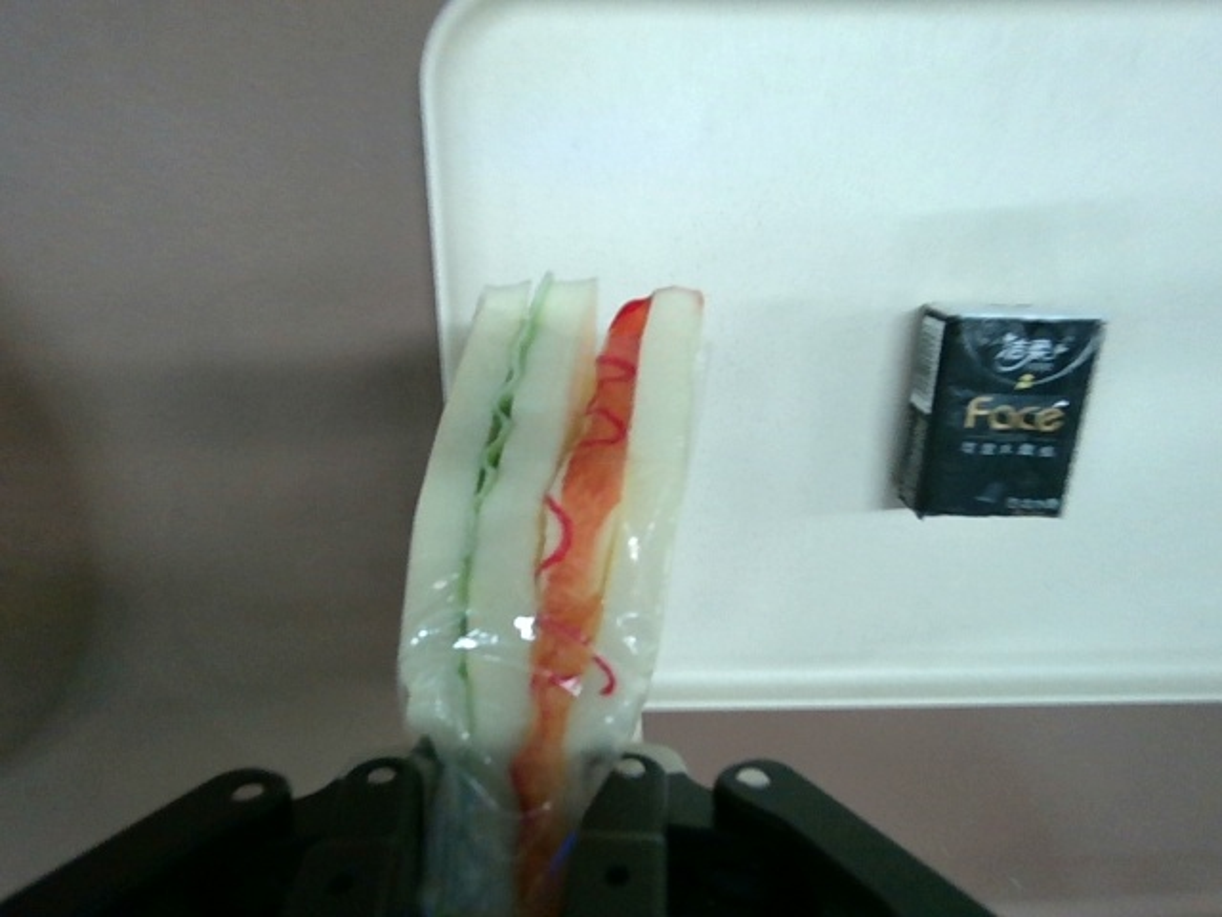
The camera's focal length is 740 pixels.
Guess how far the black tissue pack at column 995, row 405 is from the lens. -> 25.0cm
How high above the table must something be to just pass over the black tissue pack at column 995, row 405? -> 2.9cm
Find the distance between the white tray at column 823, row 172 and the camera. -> 25.1cm
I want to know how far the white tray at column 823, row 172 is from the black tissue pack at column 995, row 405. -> 9.8cm
